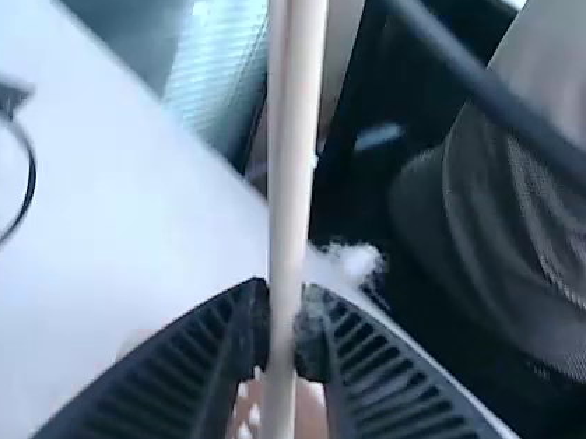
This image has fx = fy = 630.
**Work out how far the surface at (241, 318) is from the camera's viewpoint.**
Somewhere near 0.118 m.

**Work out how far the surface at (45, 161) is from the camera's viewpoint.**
Somewhere near 0.512 m.

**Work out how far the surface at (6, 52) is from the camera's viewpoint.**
Somewhere near 0.579 m.

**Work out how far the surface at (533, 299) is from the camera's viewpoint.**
Somewhere near 0.686 m.

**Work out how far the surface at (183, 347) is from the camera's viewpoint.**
Somewhere near 0.109 m.

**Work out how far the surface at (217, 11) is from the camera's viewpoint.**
Somewhere near 1.084 m.

